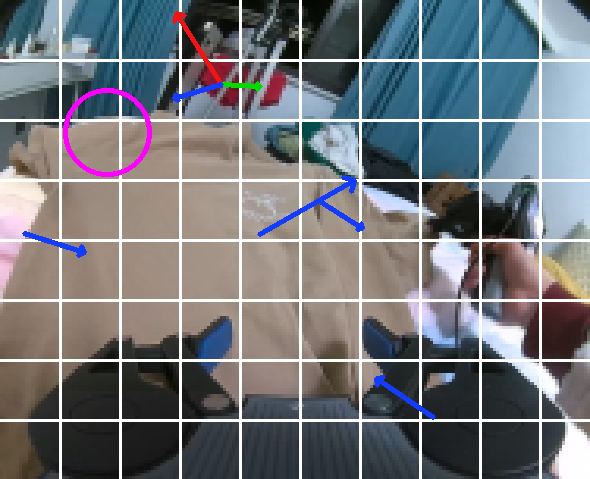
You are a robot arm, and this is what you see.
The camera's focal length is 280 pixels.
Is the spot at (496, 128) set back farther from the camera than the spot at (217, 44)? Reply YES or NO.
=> YES
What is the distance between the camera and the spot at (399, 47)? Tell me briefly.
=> Estimated at 47.0 inches.
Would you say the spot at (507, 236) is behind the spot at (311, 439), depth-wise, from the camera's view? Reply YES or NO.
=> YES
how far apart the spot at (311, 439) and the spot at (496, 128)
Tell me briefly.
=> About 89.6 inches apart.
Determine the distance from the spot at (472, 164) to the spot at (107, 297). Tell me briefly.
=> About 85.8 inches, straight-line.
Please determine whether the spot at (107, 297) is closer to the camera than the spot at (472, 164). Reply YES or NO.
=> YES
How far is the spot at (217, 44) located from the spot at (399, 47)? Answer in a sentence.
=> I get 41.2 inches.
